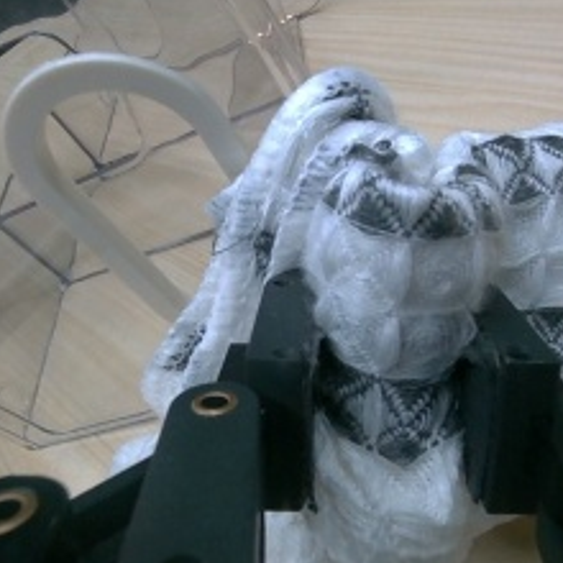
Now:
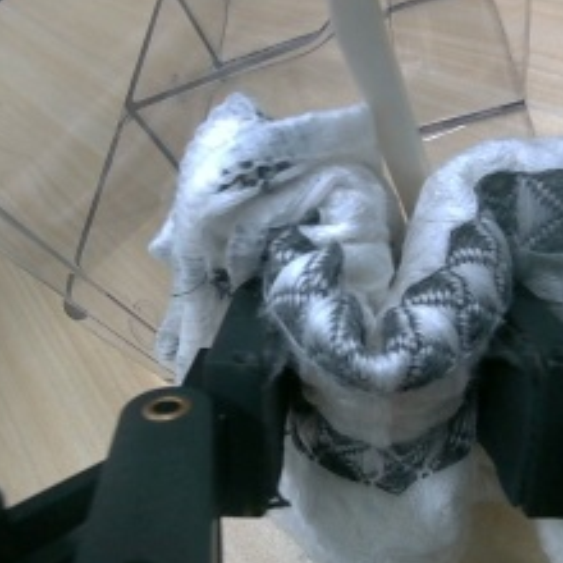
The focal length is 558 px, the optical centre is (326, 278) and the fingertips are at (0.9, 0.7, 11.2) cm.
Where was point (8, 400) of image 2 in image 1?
out of view
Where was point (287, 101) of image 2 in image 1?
[150, 195]
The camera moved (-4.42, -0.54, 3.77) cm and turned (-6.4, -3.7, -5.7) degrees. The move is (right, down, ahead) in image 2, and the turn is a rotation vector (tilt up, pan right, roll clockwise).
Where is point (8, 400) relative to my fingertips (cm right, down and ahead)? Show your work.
In image 1: out of view, so can't triangulate
Depth ≈ 18.3 cm
Right of the camera = (x - centre x) × depth / focal length = (8 - 326) × 18.3 / 558 = -10.4 cm
Down from the camera = (y - centre y) × depth / focal length = (400 - 278) × 18.3 / 558 = 4.0 cm
Offset = (right, down, depth) - fingertips = (-10.4, 4.0, 18.3) - (0.9, 0.7, 11.2) = (-11.3, 3.3, 7.1) cm
Would closing now pinch that exact spot? no
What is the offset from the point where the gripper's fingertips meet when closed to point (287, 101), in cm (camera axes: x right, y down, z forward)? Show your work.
In image 1: (150, 195)
Lens distortion: small
With the camera's turn undone = (150, 195) rotated by (6.4, 3.7, 5.7) degrees = (197, 116)
Disparity in x = 197 - 287 = -90 px
Pixels from centre = 197 - 326 = -129 px
Depth = (focal length × move right - pixels from centre × move ahead) / disparity = (558 × (-4.42) - (-129) × 3.77) / (-90) = (-2466.36 - (-486.33)) / (-90) = -1980.03 / (-90) = 22.0 cm
Right of the camera = (x - centre x) × depth / focal length = (287 - 326) × 22.0 / 558 = -1.5 cm
Down from the camera = (y - centre y) × depth / focal length = (101 - 278) × 22.0 / 558 = -7.0 cm
Offset = (right, down, depth) - fingertips = (-1.5, -7.0, 22.0) - (0.9, 0.7, 11.2) = (-2.4, -7.7, 10.8) cm
Would closing now pinch that exact spot? no
